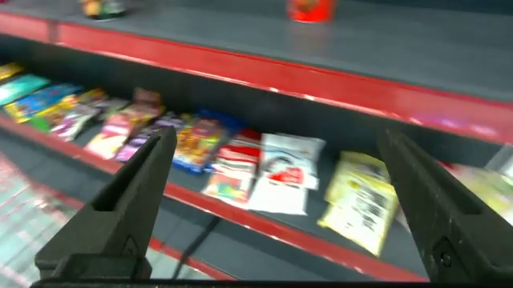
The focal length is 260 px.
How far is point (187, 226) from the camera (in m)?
1.078
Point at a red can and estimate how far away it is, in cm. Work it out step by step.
Location: (314, 14)
Edge pixels: (289, 11), (333, 11)
Span in the image = 333 - 289 = 44 px
Real span ≈ 7.1 cm
Distance from the camera = focal length * real span / span in the image = 260 * 7.1 / 44 = 42.0 cm
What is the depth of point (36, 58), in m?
1.144
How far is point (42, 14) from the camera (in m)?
0.515
